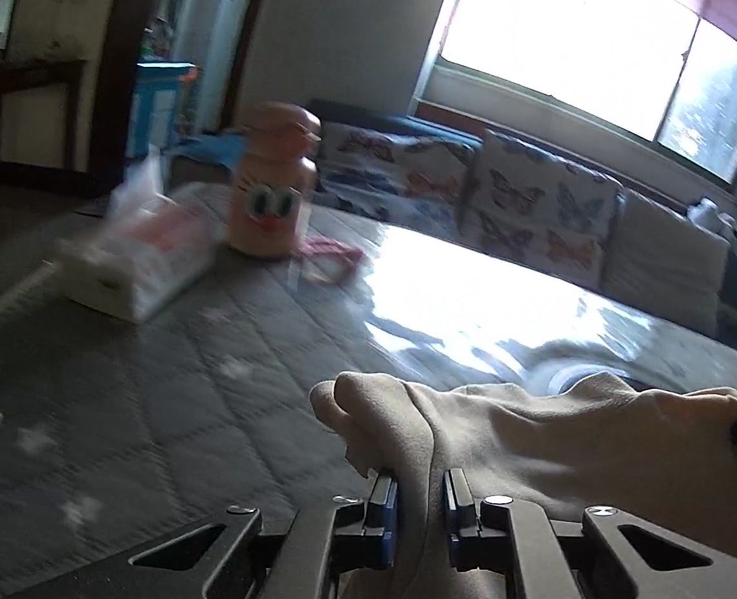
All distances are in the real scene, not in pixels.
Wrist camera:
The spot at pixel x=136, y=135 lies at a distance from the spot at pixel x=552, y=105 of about 8.7 ft.
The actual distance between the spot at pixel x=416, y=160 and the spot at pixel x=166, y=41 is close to 9.8 ft.
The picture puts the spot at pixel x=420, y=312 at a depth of 1.6 ft.
